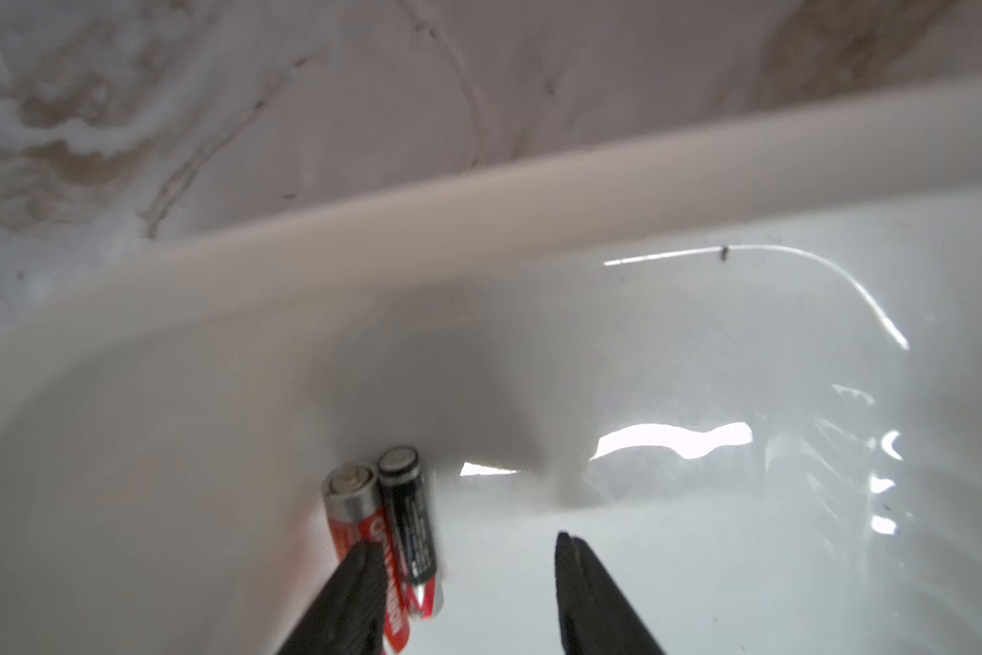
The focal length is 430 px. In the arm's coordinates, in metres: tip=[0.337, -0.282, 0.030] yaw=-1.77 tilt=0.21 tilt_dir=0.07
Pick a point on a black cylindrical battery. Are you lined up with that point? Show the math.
Black cylindrical battery: at (411, 515)
Going straight down, the gripper lands at: (476, 510)
Error right in the picture ≈ -0.016 m
Error up in the picture ≈ 0.003 m
Picture right, in the arm's axes = (cos(yaw), sin(yaw)) = (cos(-1.77), sin(-1.77)) = (-0.198, -0.980)
Picture up, in the arm's axes = (-sin(yaw), cos(yaw)) = (0.980, -0.198)
Move = error right × picture right + error up × picture up = -0.016 × (-0.198, -0.980) + 0.003 × (0.980, -0.198) = (0.006, 0.015) m
New position = tip + move = (0.337, -0.282) + (0.006, 0.015) = (0.343, -0.267) m
Length of the move = √(0.006² + 0.015²) = 0.016 m
Lined up (within 0.02 m)? 0.016 < 0.02, so yes
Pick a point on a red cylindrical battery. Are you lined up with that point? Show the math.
Red cylindrical battery: at (355, 510)
Going straight down, the gripper lands at: (476, 510)
Error right in the picture ≈ -0.029 m
Error up in the picture ≈ 0.005 m
Picture right, in the arm's axes = (cos(yaw), sin(yaw)) = (cos(-1.77), sin(-1.77)) = (-0.198, -0.980)
Picture up, in the arm's axes = (-sin(yaw), cos(yaw)) = (0.980, -0.198)
Move = error right × picture right + error up × picture up = -0.029 × (-0.198, -0.980) + 0.005 × (0.980, -0.198) = (0.011, 0.027) m
New position = tip + move = (0.337, -0.282) + (0.011, 0.027) = (0.348, -0.255) m
Length of the move = √(0.011² + 0.027²) = 0.029 m
Lined up (within 0.02 m)? 0.029 ≥ 0.02, so no
